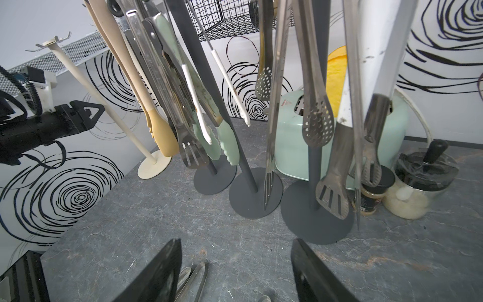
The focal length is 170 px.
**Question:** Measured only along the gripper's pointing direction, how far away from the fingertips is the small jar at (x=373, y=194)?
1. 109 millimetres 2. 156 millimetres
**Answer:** 2

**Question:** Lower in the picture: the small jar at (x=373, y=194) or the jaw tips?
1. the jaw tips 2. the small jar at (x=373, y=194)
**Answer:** 1

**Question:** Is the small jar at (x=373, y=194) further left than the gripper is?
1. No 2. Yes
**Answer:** 1

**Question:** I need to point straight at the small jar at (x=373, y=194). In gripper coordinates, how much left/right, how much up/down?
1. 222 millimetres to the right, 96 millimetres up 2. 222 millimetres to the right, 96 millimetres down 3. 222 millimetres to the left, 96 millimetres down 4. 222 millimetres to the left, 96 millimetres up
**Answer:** 2

